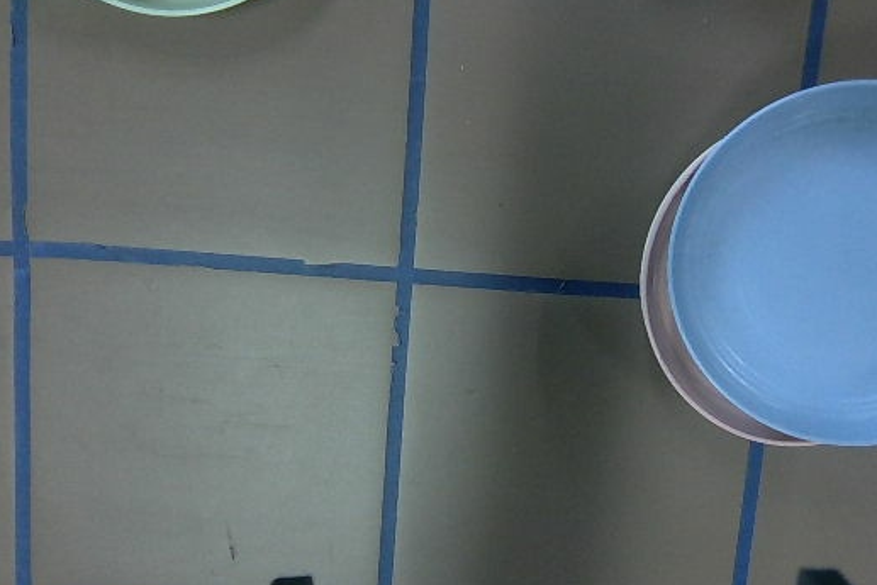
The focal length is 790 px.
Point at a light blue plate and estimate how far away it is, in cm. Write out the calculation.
Pixel: (849, 241)
Opposite edges: (848, 82), (848, 445)
Apparent span = 445 - 82 = 363 px
Real span ~ 20.4 cm
Distance = focal length * real span / apparent span = 790 * 20.4 / 363 = 44.4 cm
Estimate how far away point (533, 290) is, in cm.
50.6
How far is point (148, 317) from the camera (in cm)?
50.3
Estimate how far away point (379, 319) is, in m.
0.51
